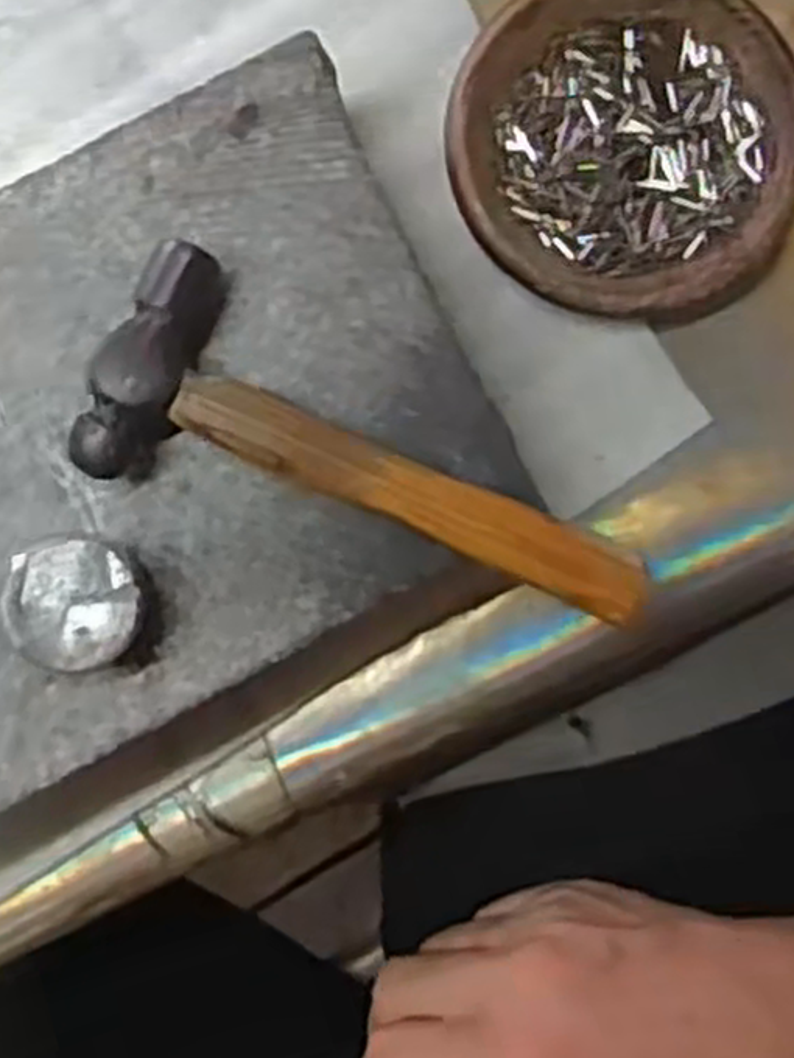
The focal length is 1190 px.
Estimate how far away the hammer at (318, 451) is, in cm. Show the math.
Edges: (76, 416), (649, 579)
Actual size across the line of sight ≈ 15.6 cm
Size in pixels = √((649 − 76)² + (579 − 416)²) = 596 px
Distance from the camera = focal length × actual size ÷ size in pixels = 1190 × 15.6 ÷ 596 = 31.1 cm
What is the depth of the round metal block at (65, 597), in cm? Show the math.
Edges: (0, 606), (149, 606)
Actual size across the line of sight ≈ 3.9 cm
Size in pixels = 149 − 0 = 149 px
Distance from the camera = focal length × actual size ÷ size in pixels = 1190 × 3.9 ÷ 149 = 31.1 cm
